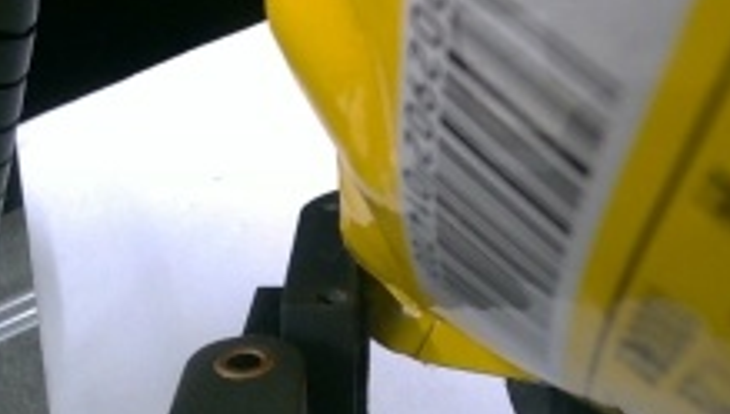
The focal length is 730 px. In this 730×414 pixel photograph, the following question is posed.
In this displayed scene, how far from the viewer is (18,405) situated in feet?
3.568

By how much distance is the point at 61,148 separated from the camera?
360mm

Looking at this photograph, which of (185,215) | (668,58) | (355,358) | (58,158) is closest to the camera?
(668,58)

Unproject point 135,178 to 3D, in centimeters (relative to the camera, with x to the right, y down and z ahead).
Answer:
(-10.4, -1.3, 33.1)

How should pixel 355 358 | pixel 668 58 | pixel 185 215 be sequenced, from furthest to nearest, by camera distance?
pixel 185 215
pixel 355 358
pixel 668 58

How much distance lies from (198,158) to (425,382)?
0.158 m

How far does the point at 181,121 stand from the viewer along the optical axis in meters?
0.352

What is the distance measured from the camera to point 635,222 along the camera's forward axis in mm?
49

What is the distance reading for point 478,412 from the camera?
218 millimetres

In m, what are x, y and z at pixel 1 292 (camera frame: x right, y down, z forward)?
(-0.628, 0.147, 1.257)

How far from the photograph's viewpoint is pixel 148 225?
30.8 centimetres

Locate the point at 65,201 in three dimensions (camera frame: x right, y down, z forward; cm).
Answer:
(-13.6, -0.2, 33.1)

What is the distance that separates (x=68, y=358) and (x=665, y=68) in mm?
267

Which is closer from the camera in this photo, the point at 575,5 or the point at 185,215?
the point at 575,5

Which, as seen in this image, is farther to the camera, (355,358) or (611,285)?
(355,358)

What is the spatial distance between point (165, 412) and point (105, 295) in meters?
0.065

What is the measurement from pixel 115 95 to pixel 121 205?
3.41 inches

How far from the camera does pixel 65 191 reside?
33.6 centimetres

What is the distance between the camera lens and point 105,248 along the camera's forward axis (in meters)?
0.303

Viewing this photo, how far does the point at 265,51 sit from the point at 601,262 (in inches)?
13.45

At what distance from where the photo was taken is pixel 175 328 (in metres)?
0.266
